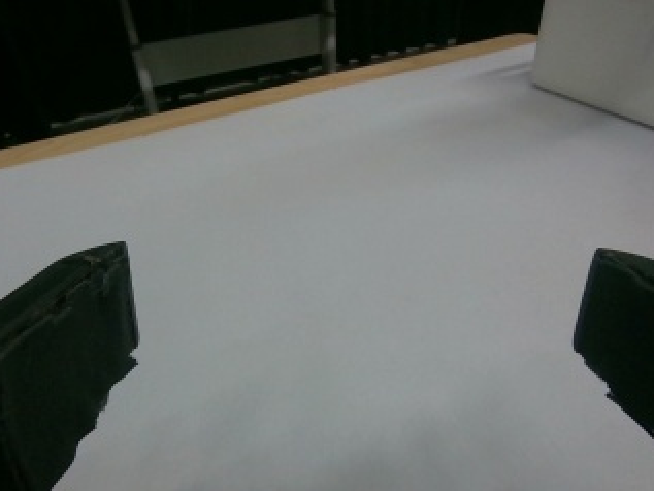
1. What is the depth value of pixel <423, 19>?
[1] 102.5 cm
[2] 64.9 cm
[3] 161.7 cm
[4] 255.3 cm
4
2. How far off is pixel <141, 291> from whoever took this picture?
[1] 24.1 cm
[2] 13.1 cm
1
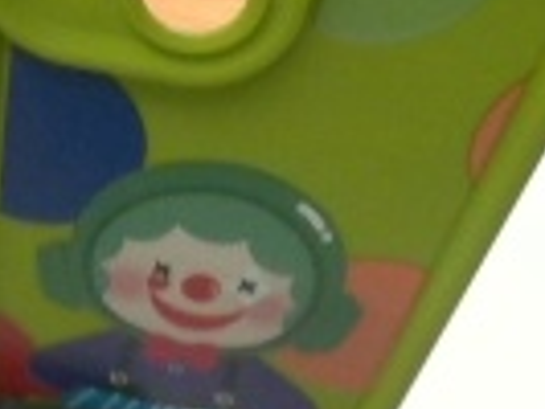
3. What is the depth value of pixel <47, 26>?
[1] 19.2 cm
[2] 10.6 cm
2
4. How far off is pixel <256, 370> from whoever took this picture?
[1] 8.2 cm
[2] 15.0 cm
2
